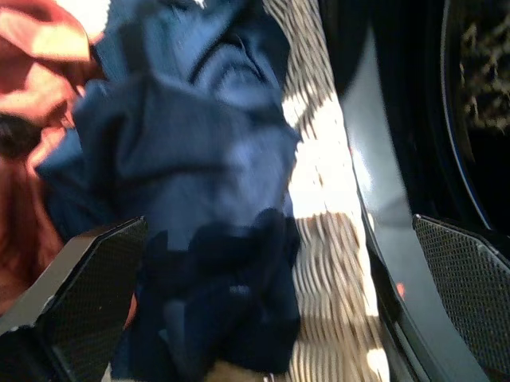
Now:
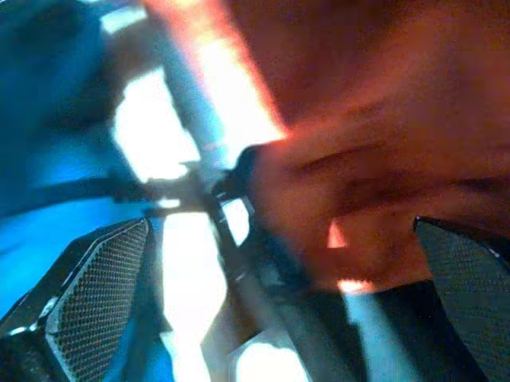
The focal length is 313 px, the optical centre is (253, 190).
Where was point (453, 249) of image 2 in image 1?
on the gripper
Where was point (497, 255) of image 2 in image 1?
on the gripper
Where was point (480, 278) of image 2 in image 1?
on the gripper
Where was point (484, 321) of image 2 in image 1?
on the gripper
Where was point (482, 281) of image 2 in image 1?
on the gripper
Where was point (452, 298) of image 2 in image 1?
on the gripper
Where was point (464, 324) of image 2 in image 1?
on the gripper
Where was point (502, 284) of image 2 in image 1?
on the gripper
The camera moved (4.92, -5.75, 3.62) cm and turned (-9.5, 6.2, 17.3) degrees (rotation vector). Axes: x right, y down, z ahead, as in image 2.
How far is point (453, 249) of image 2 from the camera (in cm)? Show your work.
In image 1: it moves with the camera, so can't triangulate
Depth by eye ≈ 8.2 cm
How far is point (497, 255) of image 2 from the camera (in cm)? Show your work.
In image 1: it moves with the camera, so can't triangulate
Depth by eye ≈ 6.8 cm
